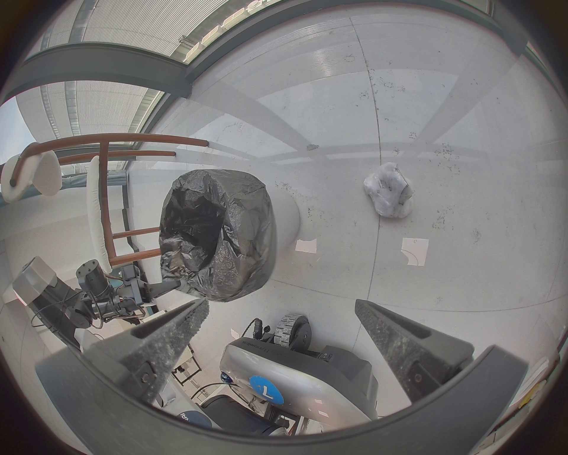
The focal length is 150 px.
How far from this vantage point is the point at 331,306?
406 mm

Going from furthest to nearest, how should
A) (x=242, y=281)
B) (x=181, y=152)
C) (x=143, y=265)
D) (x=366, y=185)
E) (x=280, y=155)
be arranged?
(x=143, y=265) > (x=181, y=152) > (x=280, y=155) > (x=366, y=185) > (x=242, y=281)

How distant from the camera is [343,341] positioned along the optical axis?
0.402 m

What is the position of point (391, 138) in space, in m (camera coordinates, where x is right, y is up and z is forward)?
(0.233, 0.192, 0.260)

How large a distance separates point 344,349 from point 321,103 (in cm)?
72.3

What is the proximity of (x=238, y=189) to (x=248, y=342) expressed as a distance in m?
0.401

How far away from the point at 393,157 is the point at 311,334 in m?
0.547

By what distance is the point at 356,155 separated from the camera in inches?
12.10

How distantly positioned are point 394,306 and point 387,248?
0.536ft

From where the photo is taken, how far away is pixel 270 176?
42.6 centimetres

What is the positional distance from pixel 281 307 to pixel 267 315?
94 millimetres

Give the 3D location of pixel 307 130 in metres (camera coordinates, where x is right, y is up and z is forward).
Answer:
(0.060, 0.247, 0.349)

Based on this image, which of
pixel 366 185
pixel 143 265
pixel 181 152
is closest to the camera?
pixel 366 185

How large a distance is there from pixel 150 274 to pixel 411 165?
2.607 m

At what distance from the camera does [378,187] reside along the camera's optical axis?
26.2cm

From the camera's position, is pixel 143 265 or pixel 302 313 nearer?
pixel 302 313

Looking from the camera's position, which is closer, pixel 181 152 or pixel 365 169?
pixel 365 169

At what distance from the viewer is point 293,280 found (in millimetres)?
454

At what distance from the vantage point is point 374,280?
1.102 feet

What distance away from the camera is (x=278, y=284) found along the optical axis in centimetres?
48.7

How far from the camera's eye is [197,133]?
1.857 ft

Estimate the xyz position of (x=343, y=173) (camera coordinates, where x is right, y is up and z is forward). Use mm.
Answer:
(139, 126, 330)
